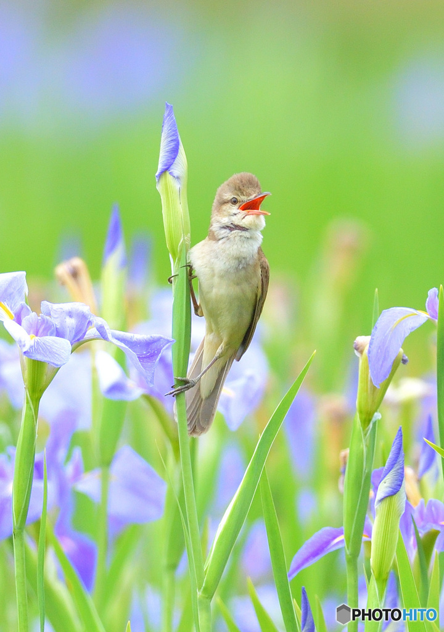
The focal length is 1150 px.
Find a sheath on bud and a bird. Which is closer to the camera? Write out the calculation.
Sheath on bud: pixel (174, 187), depth: about 63.2 cm
Bird: pixel (226, 294), depth: about 78.3 cm
Depths: 63.2 < 78.3
Answer: sheath on bud
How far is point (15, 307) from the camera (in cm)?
65.0
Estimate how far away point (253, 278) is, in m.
0.821
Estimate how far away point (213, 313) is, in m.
0.784
